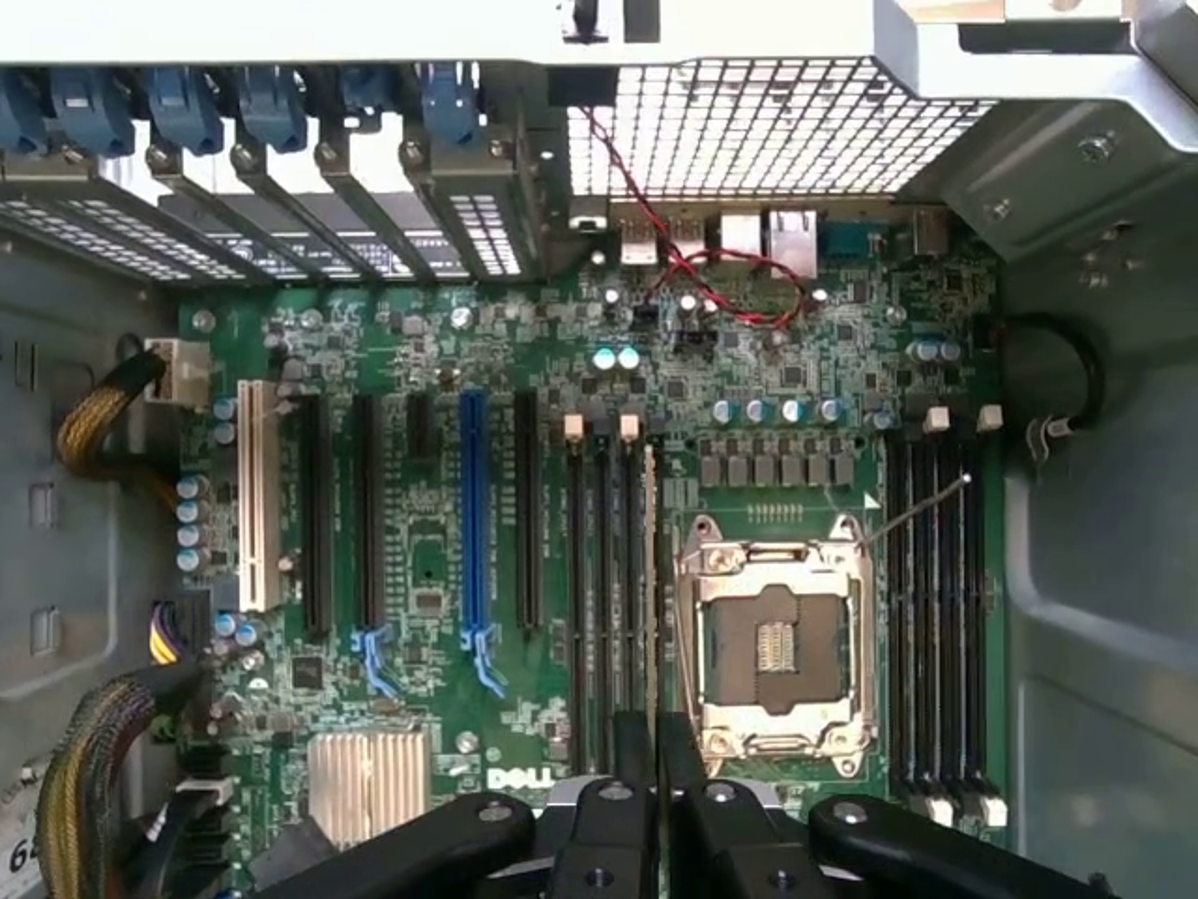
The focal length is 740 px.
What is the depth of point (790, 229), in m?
0.260
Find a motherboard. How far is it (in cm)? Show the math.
Position in the image: (489, 519)
Opposite edges: (182, 575), (1000, 526)
Size in pixels = √((1000 - 182)² + (575 - 526)²) = 819 px
Physical size ≈ 32.2 cm
Depth = focal length × physical size / size in pixels = 740 × 32.2 / 819 = 29.1 cm
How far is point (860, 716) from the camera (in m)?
0.287
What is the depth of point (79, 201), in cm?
19.2
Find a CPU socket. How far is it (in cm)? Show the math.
Position in the image: (775, 617)
Opposite edges: (775, 544), (775, 755)
Size in pixels = 755 - 544 = 211 px
Physical size ≈ 8.2 cm
Depth = focal length × physical size / size in pixels = 740 × 8.2 / 211 = 28.8 cm
